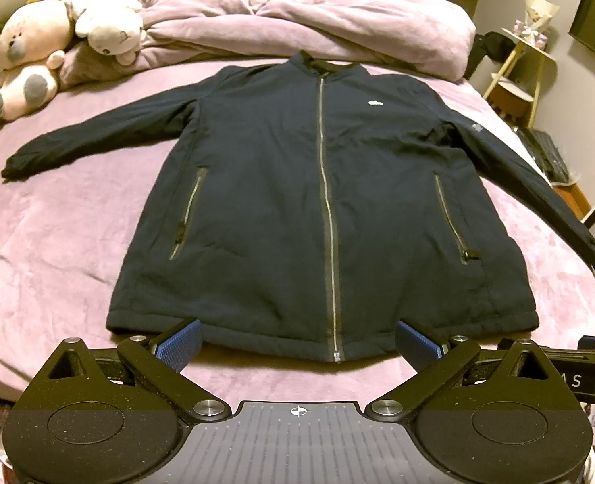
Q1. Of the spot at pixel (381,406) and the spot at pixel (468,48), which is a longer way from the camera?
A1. The spot at pixel (468,48).

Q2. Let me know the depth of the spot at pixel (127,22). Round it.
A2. About 54 cm.

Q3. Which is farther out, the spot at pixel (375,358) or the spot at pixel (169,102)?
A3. The spot at pixel (169,102).

